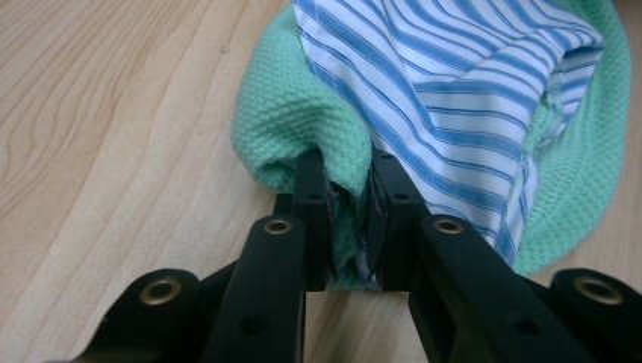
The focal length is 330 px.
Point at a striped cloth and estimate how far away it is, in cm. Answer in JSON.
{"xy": [444, 68], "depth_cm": 13.1}
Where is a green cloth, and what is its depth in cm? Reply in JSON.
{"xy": [292, 117], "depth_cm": 9.5}
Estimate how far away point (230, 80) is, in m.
0.134
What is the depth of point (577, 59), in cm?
13.2
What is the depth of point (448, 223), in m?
0.074
